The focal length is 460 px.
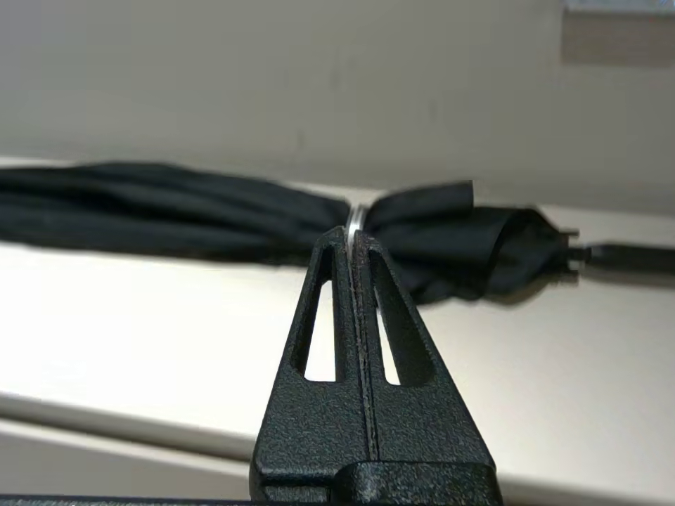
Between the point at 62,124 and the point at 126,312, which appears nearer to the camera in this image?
the point at 126,312

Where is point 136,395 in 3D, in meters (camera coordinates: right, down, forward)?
(-0.129, 0.091, 0.283)

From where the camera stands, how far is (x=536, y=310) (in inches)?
13.35

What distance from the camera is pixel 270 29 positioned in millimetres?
406

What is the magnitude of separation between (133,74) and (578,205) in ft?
1.53

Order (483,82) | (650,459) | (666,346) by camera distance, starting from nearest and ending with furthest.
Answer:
1. (650,459)
2. (666,346)
3. (483,82)

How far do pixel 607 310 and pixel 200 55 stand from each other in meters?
0.41

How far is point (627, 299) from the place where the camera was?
35.0 centimetres

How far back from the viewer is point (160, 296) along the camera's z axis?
0.34 meters

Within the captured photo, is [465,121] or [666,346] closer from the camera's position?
[666,346]

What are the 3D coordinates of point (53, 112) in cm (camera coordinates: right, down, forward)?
(-30.9, -15.3, 47.7)

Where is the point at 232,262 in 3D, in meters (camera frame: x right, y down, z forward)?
(-0.086, 0.008, 0.365)

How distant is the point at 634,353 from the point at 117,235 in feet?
1.27

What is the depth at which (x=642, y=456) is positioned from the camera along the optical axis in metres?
0.26

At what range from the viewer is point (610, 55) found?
0.39 meters

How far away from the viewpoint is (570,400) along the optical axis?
0.29 metres

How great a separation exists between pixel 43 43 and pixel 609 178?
0.57m

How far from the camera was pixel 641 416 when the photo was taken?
0.28 metres

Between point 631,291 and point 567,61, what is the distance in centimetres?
19.7

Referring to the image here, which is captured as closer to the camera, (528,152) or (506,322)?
(506,322)

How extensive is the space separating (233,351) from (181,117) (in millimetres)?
278

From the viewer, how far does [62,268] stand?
359 mm

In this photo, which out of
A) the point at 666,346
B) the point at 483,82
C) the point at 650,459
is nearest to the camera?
the point at 650,459
